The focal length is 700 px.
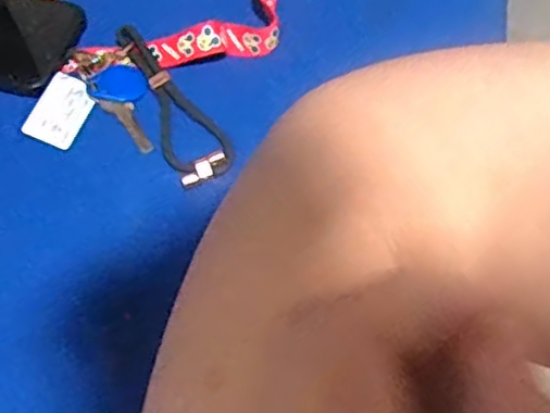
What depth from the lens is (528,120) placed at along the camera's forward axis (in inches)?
6.97

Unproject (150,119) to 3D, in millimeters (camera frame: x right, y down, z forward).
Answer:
(-79, -55, 442)

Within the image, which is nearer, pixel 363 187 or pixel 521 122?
pixel 521 122

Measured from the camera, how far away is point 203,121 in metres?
0.44

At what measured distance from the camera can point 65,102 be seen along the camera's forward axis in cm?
44.2

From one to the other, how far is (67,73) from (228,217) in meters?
0.26

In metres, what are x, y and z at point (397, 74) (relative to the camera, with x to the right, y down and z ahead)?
(0.037, -0.039, 0.208)

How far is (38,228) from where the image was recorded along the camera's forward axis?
0.41 meters

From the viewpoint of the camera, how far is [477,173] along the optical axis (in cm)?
18.4

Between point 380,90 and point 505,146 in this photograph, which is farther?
point 380,90

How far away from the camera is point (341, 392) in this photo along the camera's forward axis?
12.5 cm

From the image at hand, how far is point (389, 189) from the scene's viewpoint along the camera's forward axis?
0.20 m

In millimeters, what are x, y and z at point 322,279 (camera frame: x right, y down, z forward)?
(14, 22, 206)

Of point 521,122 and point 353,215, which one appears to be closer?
point 521,122

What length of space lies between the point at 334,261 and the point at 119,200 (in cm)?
23.7

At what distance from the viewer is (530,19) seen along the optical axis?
141.4cm

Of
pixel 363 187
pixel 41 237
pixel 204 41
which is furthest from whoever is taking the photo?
pixel 204 41

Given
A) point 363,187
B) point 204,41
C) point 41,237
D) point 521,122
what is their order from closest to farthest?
point 521,122 → point 363,187 → point 41,237 → point 204,41

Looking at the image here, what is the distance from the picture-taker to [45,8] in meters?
0.48

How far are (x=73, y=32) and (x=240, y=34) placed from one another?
4.49 inches

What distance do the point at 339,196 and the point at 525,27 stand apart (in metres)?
1.36

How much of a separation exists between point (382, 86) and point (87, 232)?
249 mm
